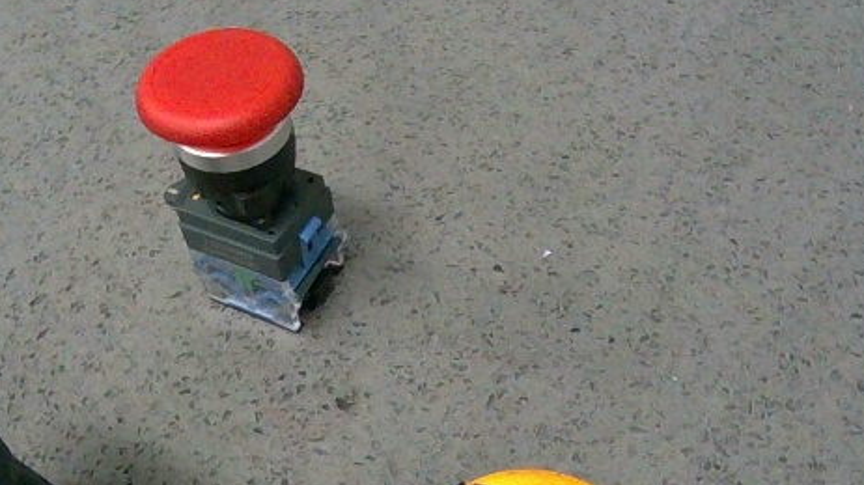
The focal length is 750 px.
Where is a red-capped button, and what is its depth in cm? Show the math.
Pixel: (224, 84)
Opposite edges: (137, 90), (301, 90)
Size in pixels = 301 - 137 = 164 px
True size ~ 3.8 cm
Depth = focal length * true size / size in pixels = 750 * 3.8 / 164 = 17.4 cm
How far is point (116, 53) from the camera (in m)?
0.307
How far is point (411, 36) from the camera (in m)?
0.304
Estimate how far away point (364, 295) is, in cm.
23.2
